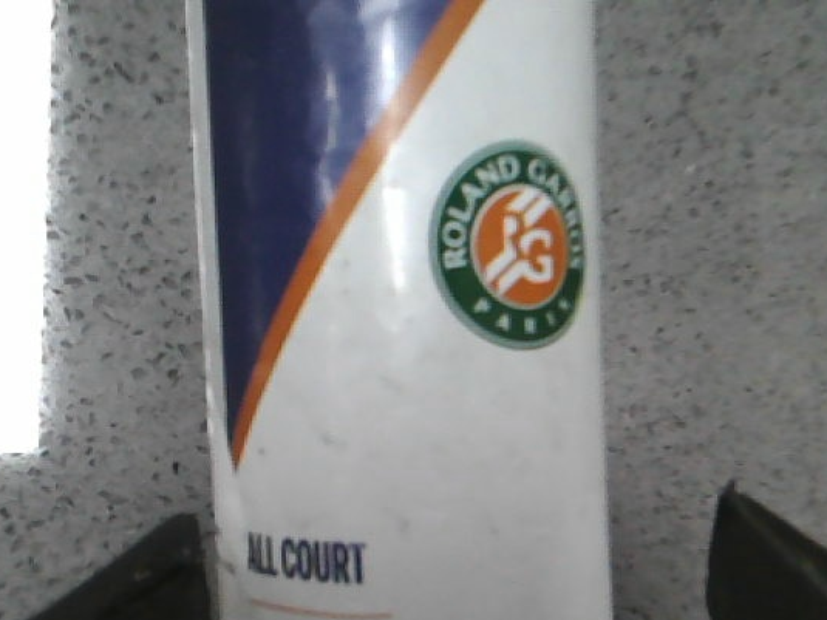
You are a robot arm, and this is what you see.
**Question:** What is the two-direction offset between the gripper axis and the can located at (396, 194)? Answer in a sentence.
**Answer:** The in-plane displacement from the gripper axis to the can located at (396, 194) amounts to 0.010 meters left and 0.055 meters up.

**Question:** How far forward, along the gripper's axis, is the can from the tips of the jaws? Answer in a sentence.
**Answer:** In the pointing direction, the distance still to close between the jaws and the can is 0.007 meters.

